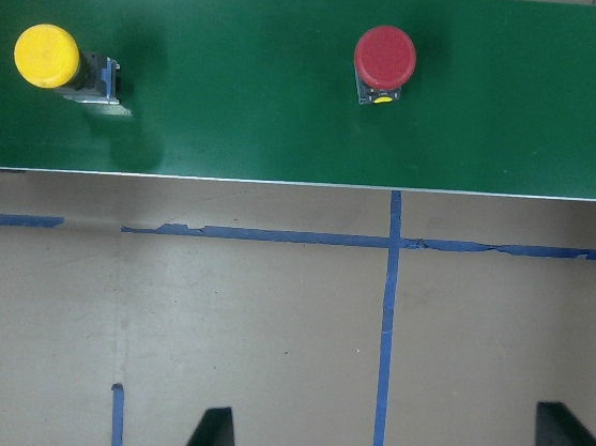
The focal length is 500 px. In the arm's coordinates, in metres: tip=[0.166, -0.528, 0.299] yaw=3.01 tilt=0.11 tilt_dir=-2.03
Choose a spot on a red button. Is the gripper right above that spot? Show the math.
Red button: at (383, 54)
Where the gripper would land: (347, 295)
Error right in the picture: about 0.021 m
Error up in the picture: about 0.174 m
Picture right, in the arm's axes = (cos(yaw), sin(yaw)) = (cos(3.01), sin(3.01)) = (-0.991, 0.131)
Picture up, in the arm's axes = (-sin(yaw), cos(yaw)) = (-0.131, -0.991)
Move = error right * picture right + error up * picture up = 0.021 * (-0.991, 0.131) + 0.174 * (-0.131, -0.991) = (-0.044, -0.170) m
Target = tip + move = (0.166, -0.528) + (-0.044, -0.170) = (0.122, -0.698) m
Distance to move = sqrt((-0.044)^2 + (-0.170)^2) = 0.176 m
Lined up (within 0.02 m)? 0.176 >= 0.02, so no
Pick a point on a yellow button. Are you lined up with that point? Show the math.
Yellow button: at (46, 51)
Where the gripper would land: (347, 295)
Error right in the picture: about -0.188 m
Error up in the picture: about 0.175 m
Picture right, in the arm's axes = (cos(yaw), sin(yaw)) = (cos(3.01), sin(3.01)) = (-0.991, 0.131)
Picture up, in the arm's axes = (-sin(yaw), cos(yaw)) = (-0.131, -0.991)
Move = error right * picture right + error up * picture up = -0.188 * (-0.991, 0.131) + 0.175 * (-0.131, -0.991) = (0.163, -0.198) m
Target = tip + move = (0.166, -0.528) + (0.163, -0.198) = (0.329, -0.726) m
Distance to move = sqrt(0.163^2 + (-0.198)^2) = 0.256 m
Lined up (within 0.02 m)? 0.256 >= 0.02, so no
